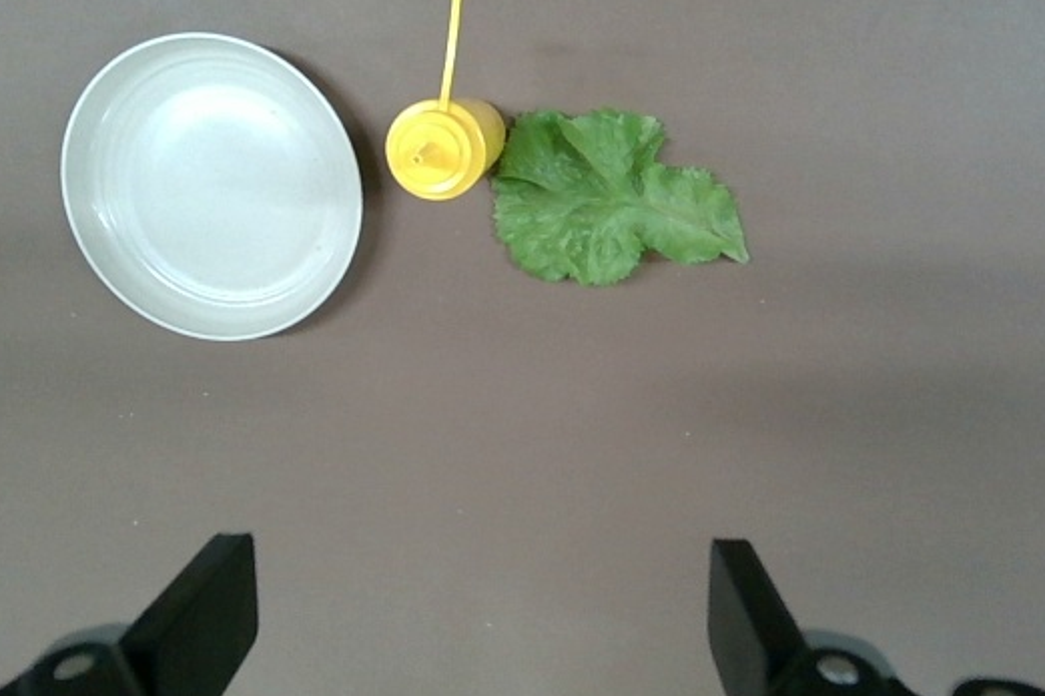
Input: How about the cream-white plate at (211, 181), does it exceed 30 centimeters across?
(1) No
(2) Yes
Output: (1)
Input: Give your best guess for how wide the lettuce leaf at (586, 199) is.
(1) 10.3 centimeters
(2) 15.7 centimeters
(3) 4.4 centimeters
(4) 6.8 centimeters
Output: (1)
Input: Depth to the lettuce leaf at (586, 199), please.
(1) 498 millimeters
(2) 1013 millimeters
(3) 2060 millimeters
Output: (1)
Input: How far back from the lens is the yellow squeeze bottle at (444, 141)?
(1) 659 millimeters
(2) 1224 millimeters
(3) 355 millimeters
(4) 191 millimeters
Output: (3)
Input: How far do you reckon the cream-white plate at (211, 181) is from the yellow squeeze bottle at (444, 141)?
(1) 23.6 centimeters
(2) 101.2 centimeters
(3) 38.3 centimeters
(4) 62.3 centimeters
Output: (1)
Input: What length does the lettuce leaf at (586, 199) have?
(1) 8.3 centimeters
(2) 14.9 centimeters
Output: (2)
